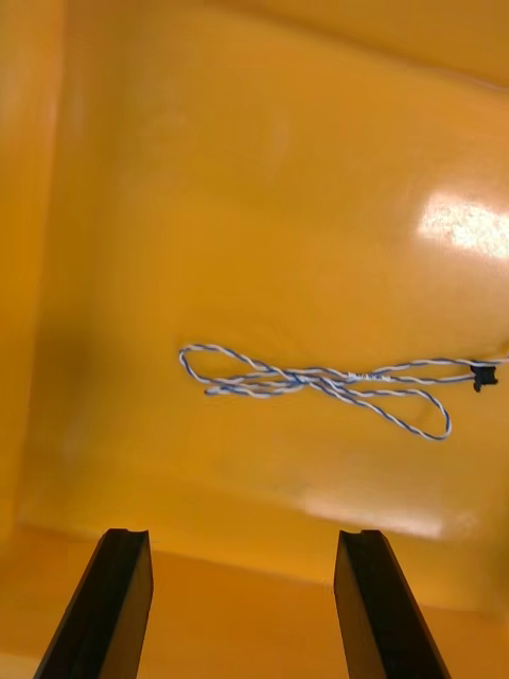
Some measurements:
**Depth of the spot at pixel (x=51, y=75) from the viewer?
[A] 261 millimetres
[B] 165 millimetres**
B

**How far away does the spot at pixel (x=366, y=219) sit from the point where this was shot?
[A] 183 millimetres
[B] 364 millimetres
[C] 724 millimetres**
A

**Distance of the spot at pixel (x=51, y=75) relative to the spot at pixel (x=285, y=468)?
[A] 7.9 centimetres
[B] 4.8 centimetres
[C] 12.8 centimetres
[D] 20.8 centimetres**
D

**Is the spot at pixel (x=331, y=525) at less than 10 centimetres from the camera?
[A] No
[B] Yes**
A

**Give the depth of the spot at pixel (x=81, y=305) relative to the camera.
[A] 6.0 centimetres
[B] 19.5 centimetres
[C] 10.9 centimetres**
B

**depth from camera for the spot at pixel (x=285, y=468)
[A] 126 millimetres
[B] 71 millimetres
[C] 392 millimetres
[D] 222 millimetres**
D

